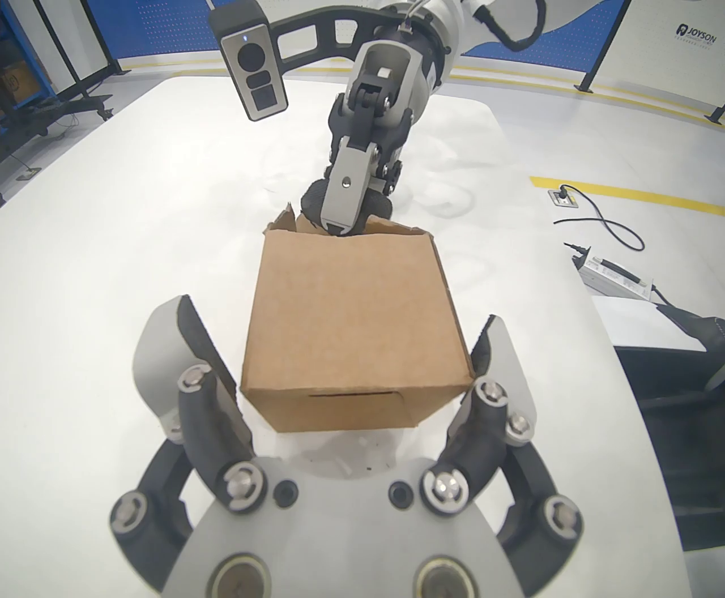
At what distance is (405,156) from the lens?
33.7 cm

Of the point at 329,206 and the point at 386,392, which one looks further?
the point at 329,206

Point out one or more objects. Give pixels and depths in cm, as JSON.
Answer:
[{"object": "carton", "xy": [348, 317], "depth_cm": 10.3}]

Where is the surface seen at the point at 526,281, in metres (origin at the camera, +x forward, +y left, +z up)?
(0.230, -0.156, 0.020)

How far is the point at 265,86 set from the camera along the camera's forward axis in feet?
0.621

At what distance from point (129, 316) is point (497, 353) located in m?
0.234

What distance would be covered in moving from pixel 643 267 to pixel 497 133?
121.5 cm

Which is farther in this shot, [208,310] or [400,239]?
[208,310]

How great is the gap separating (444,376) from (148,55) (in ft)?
12.568

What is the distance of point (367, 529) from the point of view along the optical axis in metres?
0.052

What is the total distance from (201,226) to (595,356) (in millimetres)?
343

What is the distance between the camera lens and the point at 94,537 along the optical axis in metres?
0.118

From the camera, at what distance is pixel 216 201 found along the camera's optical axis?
273 millimetres

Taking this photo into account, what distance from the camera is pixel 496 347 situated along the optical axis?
0.099 metres

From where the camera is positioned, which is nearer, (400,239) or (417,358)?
(417,358)

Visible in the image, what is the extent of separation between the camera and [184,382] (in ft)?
0.246

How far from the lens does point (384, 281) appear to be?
4.51 inches

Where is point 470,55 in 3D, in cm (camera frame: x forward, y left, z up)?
(228.7, -111.8, 224.0)
